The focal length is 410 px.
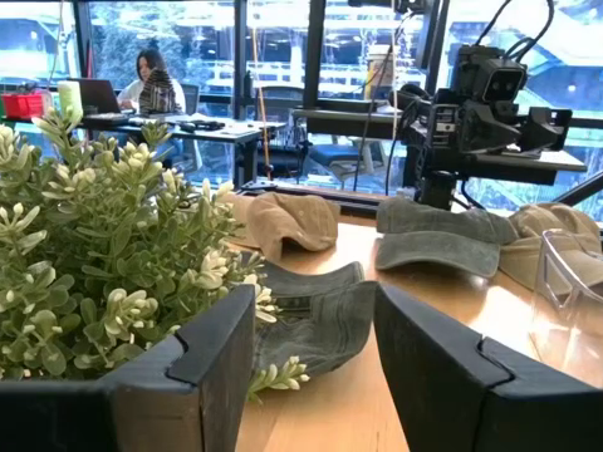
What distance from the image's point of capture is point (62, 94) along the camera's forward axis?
2.273 meters

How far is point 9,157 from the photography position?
13.2cm

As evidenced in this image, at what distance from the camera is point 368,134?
46.51 inches

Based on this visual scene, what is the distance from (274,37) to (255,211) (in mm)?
3262

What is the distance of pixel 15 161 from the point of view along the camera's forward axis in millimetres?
134

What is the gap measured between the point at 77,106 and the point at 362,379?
2521mm

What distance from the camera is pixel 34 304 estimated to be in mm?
115

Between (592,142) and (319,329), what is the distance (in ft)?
12.363

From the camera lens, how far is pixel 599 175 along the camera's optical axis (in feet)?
2.137

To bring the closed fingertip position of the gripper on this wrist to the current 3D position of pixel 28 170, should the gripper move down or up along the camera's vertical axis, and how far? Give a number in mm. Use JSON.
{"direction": "up", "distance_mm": 40}

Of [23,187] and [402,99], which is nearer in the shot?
[23,187]

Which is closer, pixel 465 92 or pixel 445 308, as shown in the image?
pixel 445 308

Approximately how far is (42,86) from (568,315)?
2955 millimetres

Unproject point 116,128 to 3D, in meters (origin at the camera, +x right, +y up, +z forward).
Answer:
(-1.007, 0.528, 2.157)

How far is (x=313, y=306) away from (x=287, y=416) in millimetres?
137

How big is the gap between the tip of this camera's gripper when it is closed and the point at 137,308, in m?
0.059

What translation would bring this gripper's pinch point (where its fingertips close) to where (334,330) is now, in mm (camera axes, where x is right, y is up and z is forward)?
(26, -78, 272)

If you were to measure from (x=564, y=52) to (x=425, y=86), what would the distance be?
2.558 m

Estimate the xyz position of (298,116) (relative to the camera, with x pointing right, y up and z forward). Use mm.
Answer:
(-11, 337, 1253)

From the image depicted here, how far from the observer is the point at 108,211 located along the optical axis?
14.2 centimetres

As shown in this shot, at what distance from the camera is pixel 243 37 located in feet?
11.424

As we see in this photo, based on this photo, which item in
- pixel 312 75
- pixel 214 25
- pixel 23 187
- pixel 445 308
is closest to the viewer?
pixel 23 187

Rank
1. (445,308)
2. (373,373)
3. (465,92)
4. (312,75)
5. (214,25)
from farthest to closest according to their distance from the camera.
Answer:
(214,25)
(312,75)
(465,92)
(445,308)
(373,373)

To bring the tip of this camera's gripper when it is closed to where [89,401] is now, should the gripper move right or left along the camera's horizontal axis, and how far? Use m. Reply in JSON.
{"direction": "left", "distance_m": 0.022}

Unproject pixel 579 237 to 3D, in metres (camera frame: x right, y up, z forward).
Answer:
(0.382, -0.017, 0.574)

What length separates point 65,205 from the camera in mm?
136

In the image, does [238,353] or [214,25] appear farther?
[214,25]
